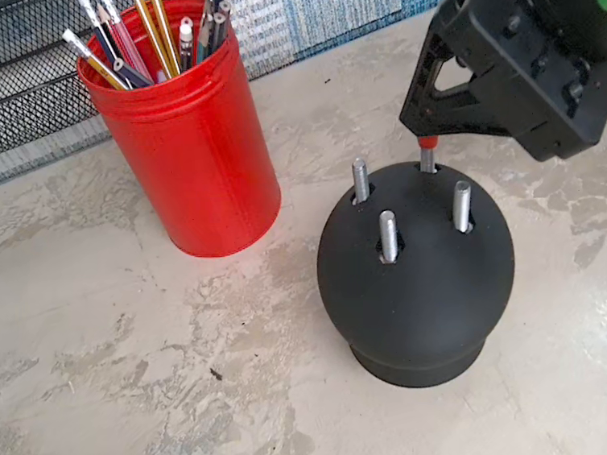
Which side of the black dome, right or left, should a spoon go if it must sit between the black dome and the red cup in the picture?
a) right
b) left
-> b
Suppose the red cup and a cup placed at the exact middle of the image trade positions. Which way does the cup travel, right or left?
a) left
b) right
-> a
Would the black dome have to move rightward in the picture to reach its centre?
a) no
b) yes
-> a
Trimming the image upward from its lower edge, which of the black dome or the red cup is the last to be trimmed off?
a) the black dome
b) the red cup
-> b
